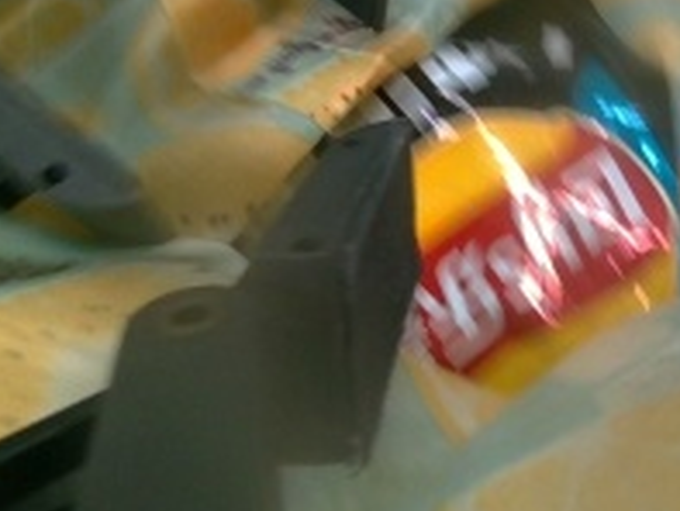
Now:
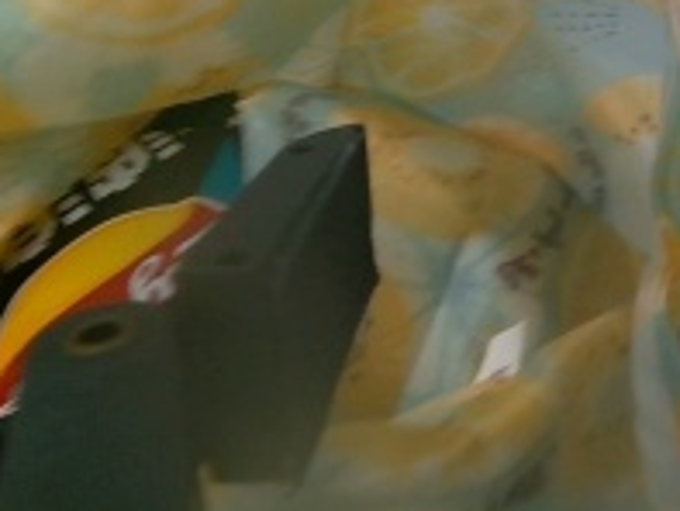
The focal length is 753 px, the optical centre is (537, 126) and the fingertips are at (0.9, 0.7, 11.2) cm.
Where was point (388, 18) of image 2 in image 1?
out of view
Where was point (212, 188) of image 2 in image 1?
[583, 99]
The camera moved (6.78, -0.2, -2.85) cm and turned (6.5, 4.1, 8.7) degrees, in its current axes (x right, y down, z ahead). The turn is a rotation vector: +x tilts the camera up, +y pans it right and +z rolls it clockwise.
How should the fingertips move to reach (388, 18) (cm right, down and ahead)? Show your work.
Match in image 1: out of view, so can't triangulate
Depth by eye ≈ 16.1 cm
Right of the camera = (x − centre x) × depth / focal length = (388 − 537) × 16.1 / 753 = -3.2 cm
Down from the camera = (y − centre y) × depth / focal length = (18 − 126) × 16.1 / 753 = -2.3 cm
Offset = (right, down, depth) − fingertips = (-3.2, -2.3, 16.1) − (0.9, 0.7, 11.2) = (-4.1, -3.0, 4.9) cm
Between the fingers? no
